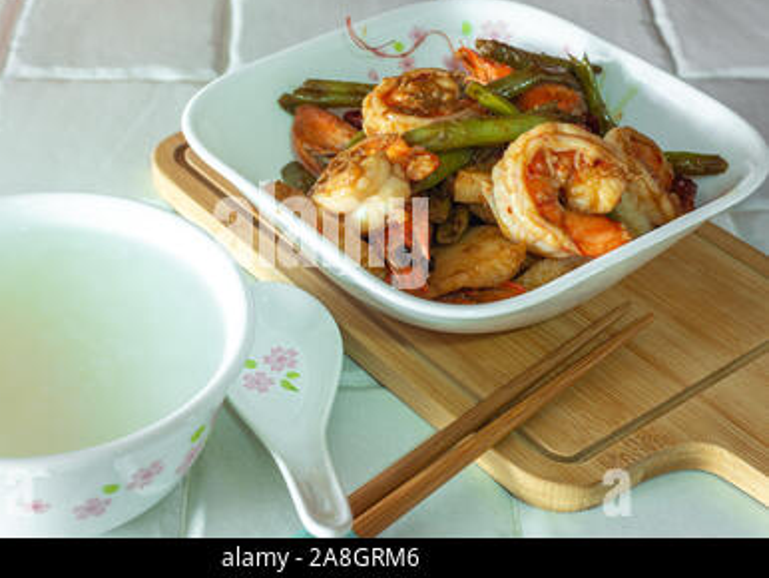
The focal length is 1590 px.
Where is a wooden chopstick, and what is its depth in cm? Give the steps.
Location: (481, 441)
Endpoints: (357, 533), (652, 317)
Size in pixels = √((652 - 357)² + (533 - 317)²) = 366 px
True size ≈ 12.9 cm
Depth = focal length · true size / size in pixels = 1590 · 12.9 / 366 = 56.0 cm
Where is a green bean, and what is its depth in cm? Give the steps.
Location: (471, 132)
Endpoints: (405, 140), (546, 120)
Size in pixels = √((546 - 405)² + (140 - 120)²) = 142 px
True size ≈ 6.0 cm
Depth = focal length · true size / size in pixels = 1590 · 6.0 / 142 = 67.2 cm
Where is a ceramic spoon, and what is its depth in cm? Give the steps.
Location: (295, 399)
Endpoints: (275, 284), (319, 537)
Size in pixels = √((319 - 275)² + (537 - 284)²) = 257 px
True size ≈ 9.7 cm
Depth = focal length · true size / size in pixels = 1590 · 9.7 / 257 = 60.0 cm
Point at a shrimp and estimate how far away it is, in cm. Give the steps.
Location: (560, 192)
Endpoints: (512, 142), (612, 248)
Size in pixels = √((612 - 512)² + (248 - 142)²) = 146 px
True size ≈ 5.7 cm
Depth = focal length · true size / size in pixels = 1590 · 5.7 / 146 = 62.1 cm
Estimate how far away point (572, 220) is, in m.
0.63
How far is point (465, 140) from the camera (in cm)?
66.8
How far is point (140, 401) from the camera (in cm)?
52.2
